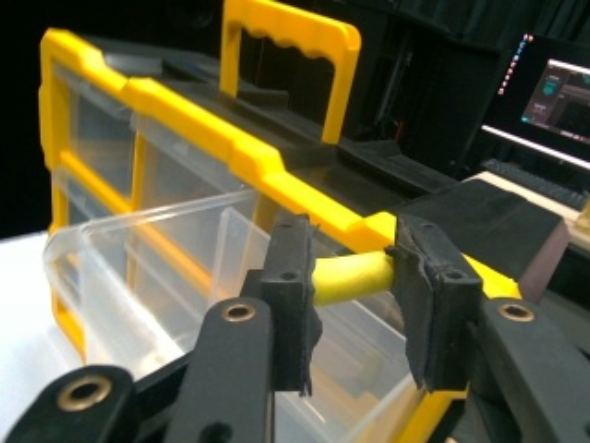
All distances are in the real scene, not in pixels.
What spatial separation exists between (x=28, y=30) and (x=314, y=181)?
100.3 cm

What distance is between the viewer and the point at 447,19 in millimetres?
1851

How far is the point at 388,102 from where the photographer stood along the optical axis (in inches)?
68.58

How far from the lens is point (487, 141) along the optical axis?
1482 millimetres

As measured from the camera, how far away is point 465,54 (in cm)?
152.3

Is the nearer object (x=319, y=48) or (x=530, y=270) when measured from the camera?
(x=530, y=270)

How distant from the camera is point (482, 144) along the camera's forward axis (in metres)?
1.489

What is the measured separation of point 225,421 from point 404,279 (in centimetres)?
5.3

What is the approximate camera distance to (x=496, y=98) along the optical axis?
1.410 m

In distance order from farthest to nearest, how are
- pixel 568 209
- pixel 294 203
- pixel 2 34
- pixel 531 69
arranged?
1. pixel 531 69
2. pixel 568 209
3. pixel 2 34
4. pixel 294 203

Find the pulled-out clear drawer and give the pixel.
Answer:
[159, 268]

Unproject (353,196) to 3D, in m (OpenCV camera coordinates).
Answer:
(0.029, -0.012, 0.199)

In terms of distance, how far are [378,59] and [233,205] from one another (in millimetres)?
1627

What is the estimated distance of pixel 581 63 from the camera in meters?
1.238

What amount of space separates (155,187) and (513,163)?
4.865 ft

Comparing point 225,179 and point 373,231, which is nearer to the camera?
point 373,231

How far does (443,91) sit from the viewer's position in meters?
1.611

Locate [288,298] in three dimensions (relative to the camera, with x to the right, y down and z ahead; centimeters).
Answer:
(-0.1, 1.4, 7.4)
